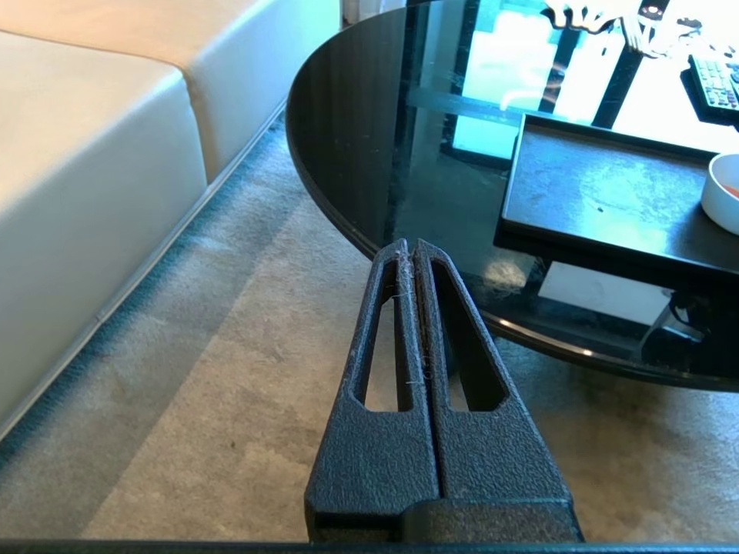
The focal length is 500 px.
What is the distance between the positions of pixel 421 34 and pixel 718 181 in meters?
0.562

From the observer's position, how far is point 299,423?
0.869 meters

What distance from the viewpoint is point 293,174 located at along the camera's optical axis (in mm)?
1367

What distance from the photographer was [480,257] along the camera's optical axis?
0.544 metres

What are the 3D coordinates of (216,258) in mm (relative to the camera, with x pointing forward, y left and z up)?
(1148, 350, 40)

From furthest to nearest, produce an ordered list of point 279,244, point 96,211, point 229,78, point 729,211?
point 279,244 → point 229,78 → point 96,211 → point 729,211

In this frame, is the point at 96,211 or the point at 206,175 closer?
the point at 96,211

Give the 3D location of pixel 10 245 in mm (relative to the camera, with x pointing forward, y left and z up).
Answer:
(613, 443, 38)

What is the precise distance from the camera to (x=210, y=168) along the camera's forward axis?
109.4cm

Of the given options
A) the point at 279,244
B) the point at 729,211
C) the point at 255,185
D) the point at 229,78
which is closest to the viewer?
the point at 729,211

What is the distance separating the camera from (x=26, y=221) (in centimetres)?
62.9

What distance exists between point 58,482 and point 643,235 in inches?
35.60

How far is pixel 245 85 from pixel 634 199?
2.796ft

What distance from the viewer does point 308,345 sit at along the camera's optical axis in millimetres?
986

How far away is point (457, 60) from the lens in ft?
2.842

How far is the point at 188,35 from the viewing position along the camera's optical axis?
3.176 feet

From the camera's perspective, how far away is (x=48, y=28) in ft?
3.176

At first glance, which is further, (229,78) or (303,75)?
(229,78)

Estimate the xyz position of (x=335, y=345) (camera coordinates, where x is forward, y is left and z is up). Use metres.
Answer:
(0.988, 0.068, -0.137)

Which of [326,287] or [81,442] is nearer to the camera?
[81,442]

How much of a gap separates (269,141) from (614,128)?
38.75 inches

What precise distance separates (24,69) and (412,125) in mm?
656

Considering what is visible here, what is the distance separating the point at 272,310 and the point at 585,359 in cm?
70.6
